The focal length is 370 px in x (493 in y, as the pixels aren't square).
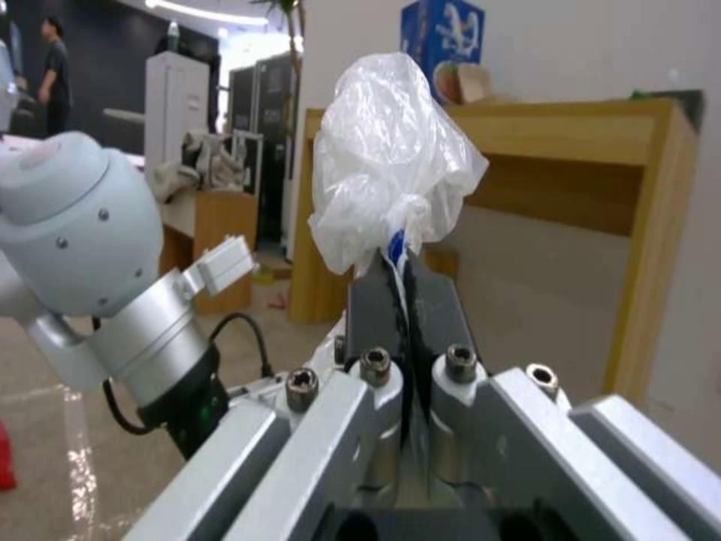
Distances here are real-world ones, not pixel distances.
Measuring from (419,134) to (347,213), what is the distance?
4.1 centimetres

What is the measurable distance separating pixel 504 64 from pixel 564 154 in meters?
0.565

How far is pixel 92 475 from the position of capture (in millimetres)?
846

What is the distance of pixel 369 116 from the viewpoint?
0.155m

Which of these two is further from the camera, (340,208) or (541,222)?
(541,222)

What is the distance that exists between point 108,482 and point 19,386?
522 millimetres

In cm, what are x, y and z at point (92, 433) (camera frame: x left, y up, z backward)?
(71.9, -32.4, -96.3)

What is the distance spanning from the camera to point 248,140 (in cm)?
304.4

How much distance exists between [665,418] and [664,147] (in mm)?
581

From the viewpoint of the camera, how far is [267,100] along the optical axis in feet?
11.657

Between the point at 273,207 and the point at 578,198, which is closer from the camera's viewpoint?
the point at 578,198

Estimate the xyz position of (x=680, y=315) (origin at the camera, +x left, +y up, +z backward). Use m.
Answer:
(-0.845, -0.088, -0.965)

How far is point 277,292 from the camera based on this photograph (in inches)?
87.17

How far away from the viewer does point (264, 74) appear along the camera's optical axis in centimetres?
360.0

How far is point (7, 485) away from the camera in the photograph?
78.7cm

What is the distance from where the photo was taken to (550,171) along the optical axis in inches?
48.02

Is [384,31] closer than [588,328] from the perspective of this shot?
No

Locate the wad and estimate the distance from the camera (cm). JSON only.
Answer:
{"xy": [390, 158], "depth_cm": 15.1}
